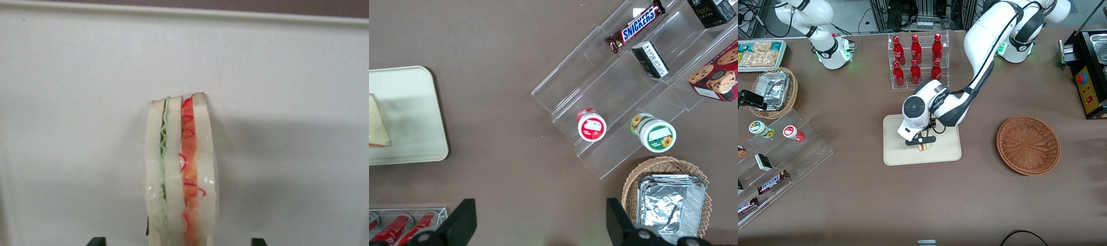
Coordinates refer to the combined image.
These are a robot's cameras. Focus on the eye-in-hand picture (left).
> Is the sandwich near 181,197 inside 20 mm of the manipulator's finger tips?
No
